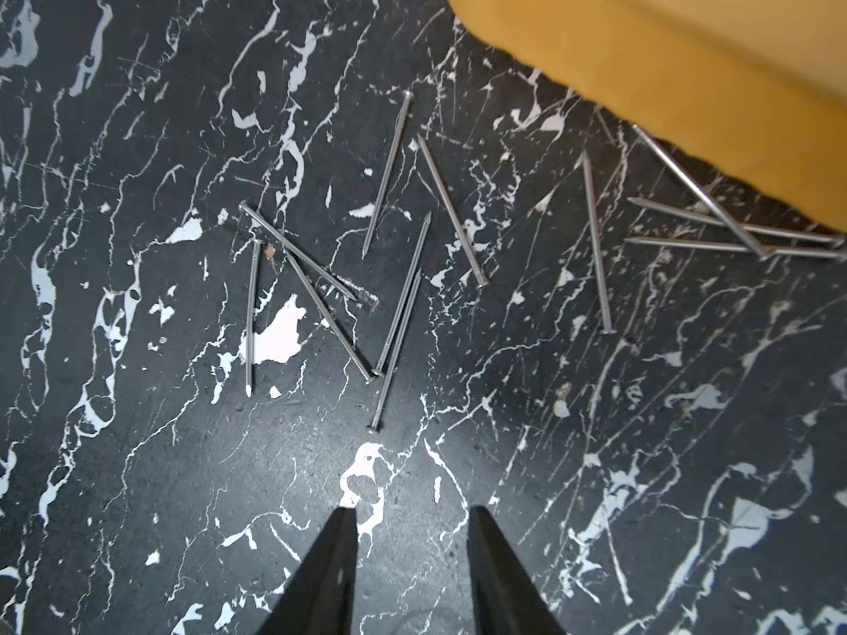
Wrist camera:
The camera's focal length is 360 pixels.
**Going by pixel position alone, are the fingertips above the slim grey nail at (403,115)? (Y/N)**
N

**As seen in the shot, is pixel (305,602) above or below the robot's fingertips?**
below

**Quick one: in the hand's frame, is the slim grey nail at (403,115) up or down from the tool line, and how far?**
up by 9.4 centimeters

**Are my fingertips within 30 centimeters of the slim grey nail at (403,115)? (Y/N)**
Y

